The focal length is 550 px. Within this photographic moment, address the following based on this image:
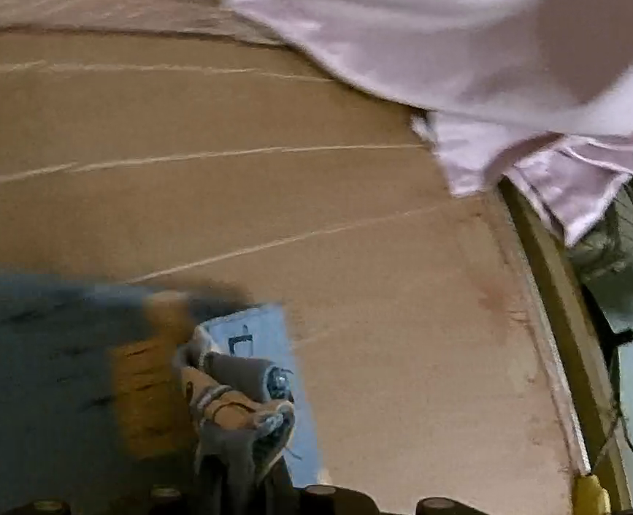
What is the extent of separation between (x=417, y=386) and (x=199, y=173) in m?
0.220

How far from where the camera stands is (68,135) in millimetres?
251

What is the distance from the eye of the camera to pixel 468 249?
0.534 metres

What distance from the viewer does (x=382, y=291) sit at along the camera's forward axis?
0.398 m

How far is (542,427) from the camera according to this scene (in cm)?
54.3

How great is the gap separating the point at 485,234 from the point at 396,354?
0.258 meters

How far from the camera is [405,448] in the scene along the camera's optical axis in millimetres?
355

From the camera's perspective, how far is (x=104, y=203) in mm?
254

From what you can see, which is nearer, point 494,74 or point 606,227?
point 494,74

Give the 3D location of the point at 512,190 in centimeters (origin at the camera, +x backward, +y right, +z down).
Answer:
(-64.9, 24.9, -9.0)

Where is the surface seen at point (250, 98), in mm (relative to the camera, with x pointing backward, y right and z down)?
(-364, -44, -111)

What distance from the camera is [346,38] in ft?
1.424

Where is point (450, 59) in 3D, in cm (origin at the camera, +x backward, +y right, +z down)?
(-43.4, 11.7, -17.1)

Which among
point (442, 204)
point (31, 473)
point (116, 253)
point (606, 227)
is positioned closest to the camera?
point (31, 473)

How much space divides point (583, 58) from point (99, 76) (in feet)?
1.170

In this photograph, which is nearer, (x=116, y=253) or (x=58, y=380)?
(x=58, y=380)

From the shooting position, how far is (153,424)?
22.6cm

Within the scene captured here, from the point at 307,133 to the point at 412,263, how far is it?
0.451 ft

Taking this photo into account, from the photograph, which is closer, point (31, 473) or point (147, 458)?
point (31, 473)

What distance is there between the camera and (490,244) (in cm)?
58.2

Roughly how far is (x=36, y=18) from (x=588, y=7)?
383 mm

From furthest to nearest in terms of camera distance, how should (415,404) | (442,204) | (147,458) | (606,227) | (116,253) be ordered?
(606,227), (442,204), (415,404), (116,253), (147,458)

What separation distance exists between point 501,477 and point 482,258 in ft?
0.732
